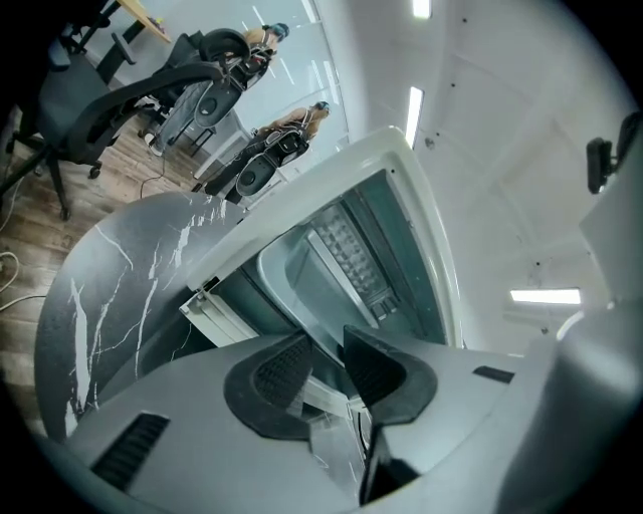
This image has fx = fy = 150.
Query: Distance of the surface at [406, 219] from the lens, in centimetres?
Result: 12.9 cm
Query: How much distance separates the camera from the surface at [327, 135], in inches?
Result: 100.2 in
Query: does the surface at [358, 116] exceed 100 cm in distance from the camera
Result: yes
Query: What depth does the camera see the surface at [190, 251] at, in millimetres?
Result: 173 mm
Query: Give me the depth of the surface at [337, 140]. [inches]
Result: 108.0 in
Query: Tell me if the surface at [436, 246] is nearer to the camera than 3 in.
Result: no
